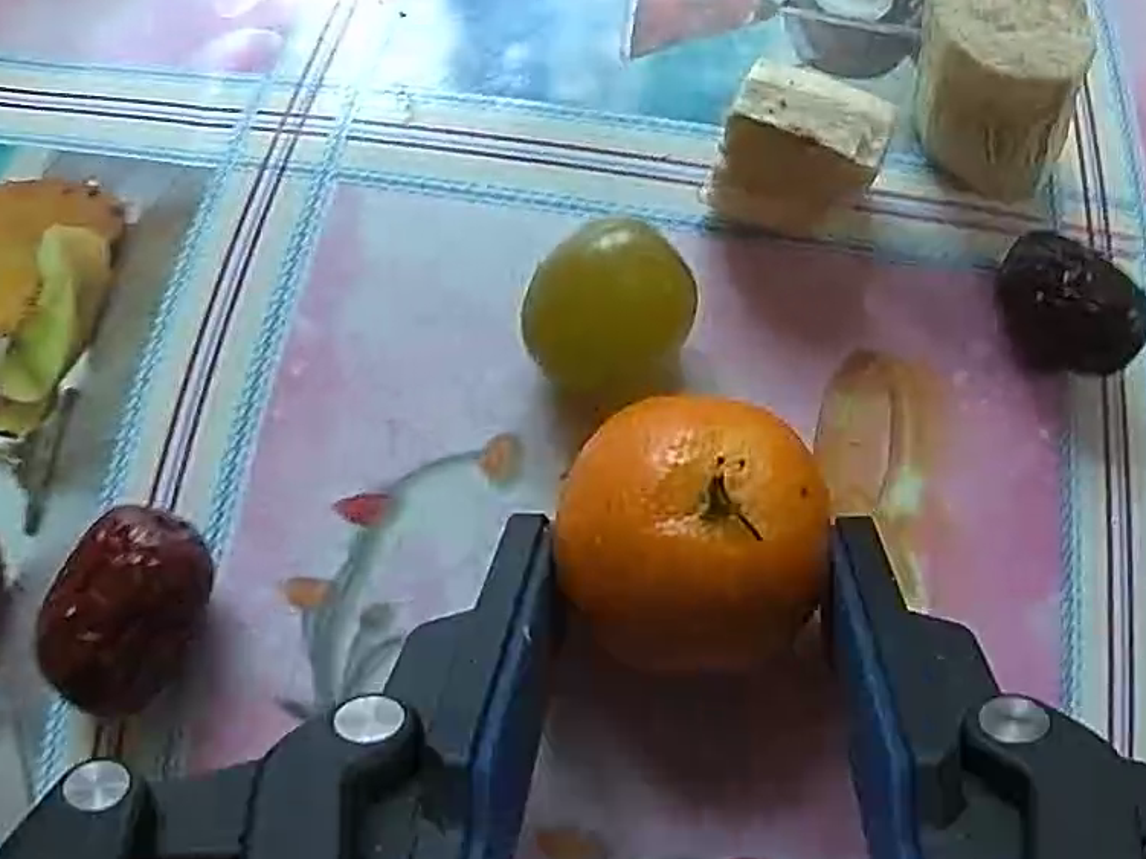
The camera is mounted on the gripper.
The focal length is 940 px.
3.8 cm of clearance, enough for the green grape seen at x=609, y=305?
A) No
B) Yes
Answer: B) Yes
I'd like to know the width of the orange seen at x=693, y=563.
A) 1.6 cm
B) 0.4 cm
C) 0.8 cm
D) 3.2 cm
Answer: D) 3.2 cm
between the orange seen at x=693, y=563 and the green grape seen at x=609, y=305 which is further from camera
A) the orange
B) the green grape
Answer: B) the green grape
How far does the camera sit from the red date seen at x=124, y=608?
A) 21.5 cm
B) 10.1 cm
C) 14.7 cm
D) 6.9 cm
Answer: B) 10.1 cm
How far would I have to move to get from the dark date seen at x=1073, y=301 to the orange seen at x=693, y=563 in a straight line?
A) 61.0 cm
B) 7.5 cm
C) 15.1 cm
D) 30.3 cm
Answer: B) 7.5 cm
